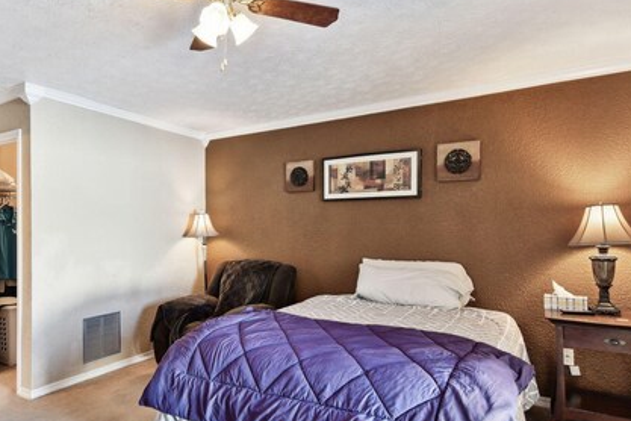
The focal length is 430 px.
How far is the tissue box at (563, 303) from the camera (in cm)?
260.2
